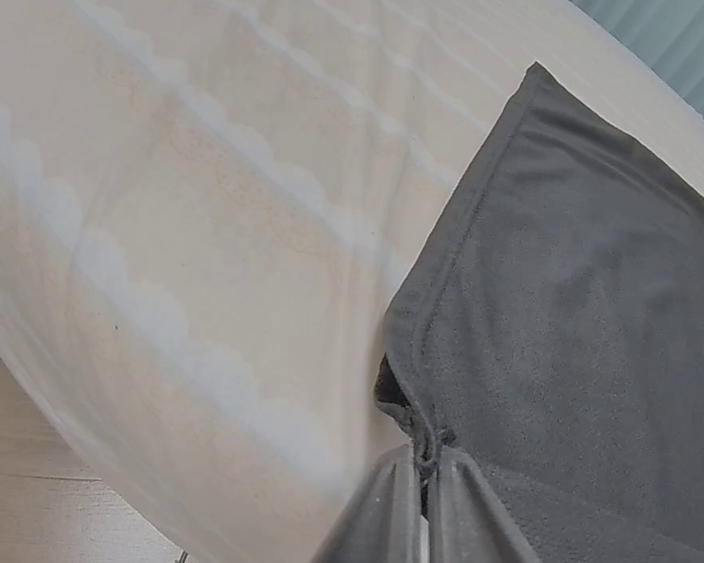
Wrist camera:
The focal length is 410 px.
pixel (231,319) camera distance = 13 cm.
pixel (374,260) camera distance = 16 cm.
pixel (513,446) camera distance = 13 cm.
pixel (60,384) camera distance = 17 cm.
